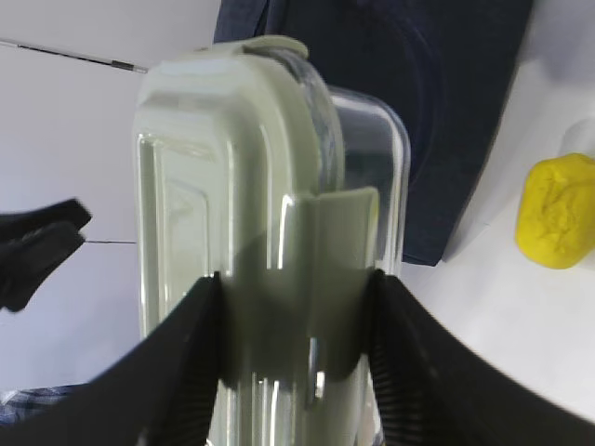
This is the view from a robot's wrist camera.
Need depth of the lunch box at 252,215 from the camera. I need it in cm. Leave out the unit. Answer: 10.2
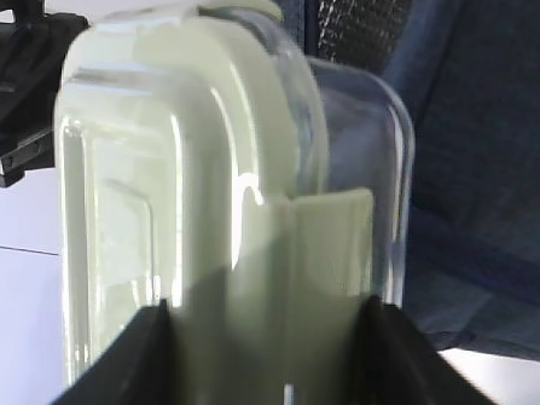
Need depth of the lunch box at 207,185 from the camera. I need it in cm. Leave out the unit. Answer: 9.9
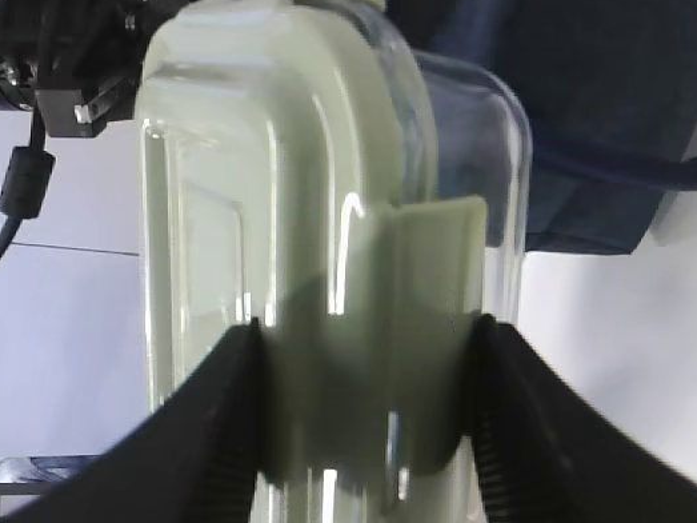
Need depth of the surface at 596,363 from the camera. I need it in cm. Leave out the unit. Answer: 41.0
